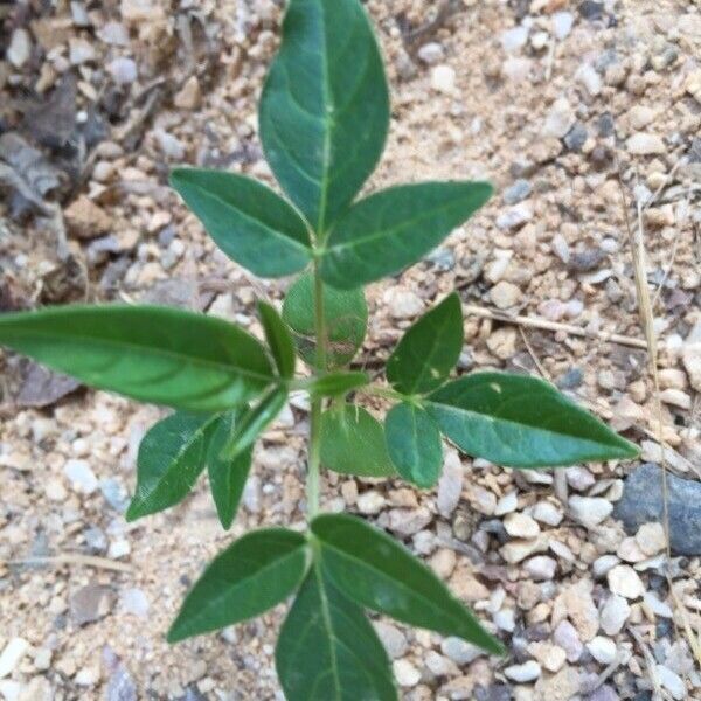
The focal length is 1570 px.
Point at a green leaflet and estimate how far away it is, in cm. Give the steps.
Location: (521, 422)
Edges: (428, 398), (636, 452)
Size in the image = √((636 − 428)² + (452 − 398)²) = 215 px
Real size ≈ 3.7 cm
Depth = focal length × real size / size in the image = 1570 × 3.7 / 215 = 27.0 cm
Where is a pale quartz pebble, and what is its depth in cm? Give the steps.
Location: (450, 484)
Edges: (445, 516), (455, 450)
Size in the image = √((455 − 445)² + (516 − 450)²) = 67 px
Real size ≈ 1.4 cm
Depth = focal length × real size / size in the image = 1570 × 1.4 / 67 = 32.8 cm
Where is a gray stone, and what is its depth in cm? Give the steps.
Location: (90, 603)
Edges: (70, 616), (111, 590)
Size in the image = √((111 − 70)² + (616 − 590)²) = 49 px
Real size ≈ 1.1 cm
Depth = focal length × real size / size in the image = 1570 × 1.1 / 49 = 35.2 cm
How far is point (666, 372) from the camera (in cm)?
32.9
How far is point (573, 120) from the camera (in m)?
0.348
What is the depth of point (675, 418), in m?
0.329
